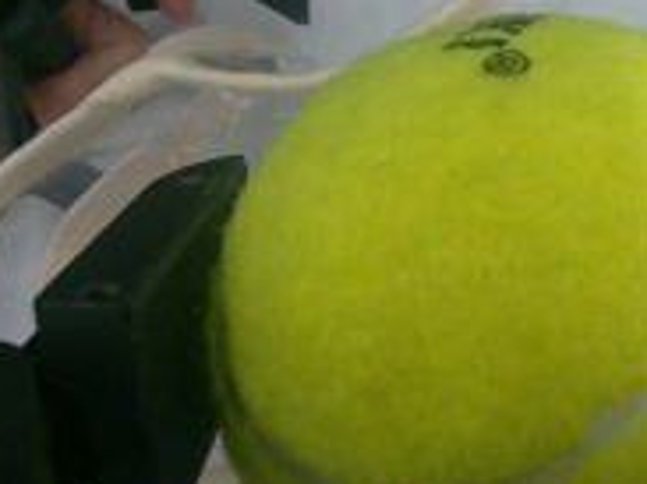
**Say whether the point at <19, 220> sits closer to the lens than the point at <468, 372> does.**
No.

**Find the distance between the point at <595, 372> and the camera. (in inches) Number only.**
2.3

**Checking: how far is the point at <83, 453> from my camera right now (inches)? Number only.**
3.1

